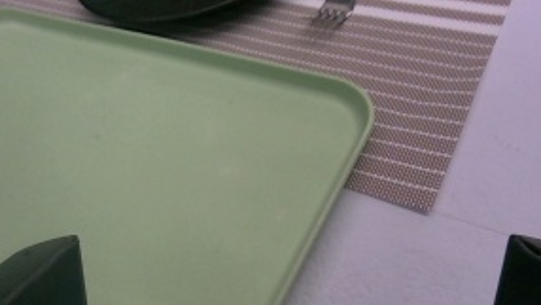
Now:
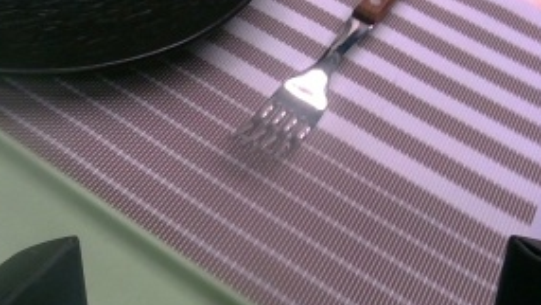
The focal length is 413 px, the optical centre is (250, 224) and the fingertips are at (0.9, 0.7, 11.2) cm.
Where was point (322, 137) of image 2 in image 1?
[357, 17]
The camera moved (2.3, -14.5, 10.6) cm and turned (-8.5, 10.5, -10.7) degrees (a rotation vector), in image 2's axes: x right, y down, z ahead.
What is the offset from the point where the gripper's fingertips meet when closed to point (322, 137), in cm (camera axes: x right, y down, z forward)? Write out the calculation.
In image 1: (357, 17)
Lens distortion: small
With the camera's turn undone = (357, 17) rotated by (8.5, -10.5, 10.7) degrees = (329, -37)
Parallax in y = -37 - 137 = -174 px
Pixels from centre = -37 - 224 = -261 px
Depth = (focal length * move down - pixels from centre * move ahead) / parallax = (413 * (-14.5) - (-261) * 10.6) / (-174) = (-5988.5 - (-2766.6)) / (-174) = -3221.9 / (-174) = 18.5 cm
Right of the camera = (x - centre x) * depth / focal length = (322 - 250) * 18.5 / 413 = 3.2 cm
Down from the camera = (y - centre y) * depth / focal length = (137 - 224) * 18.5 / 413 = -3.9 cm
Offset = (right, down, depth) - fingertips = (3.2, -3.9, 18.5) - (0.9, 0.7, 11.2) = (2.3, -4.6, 7.3) cm
If I closed now, would that point be between the fingertips? no
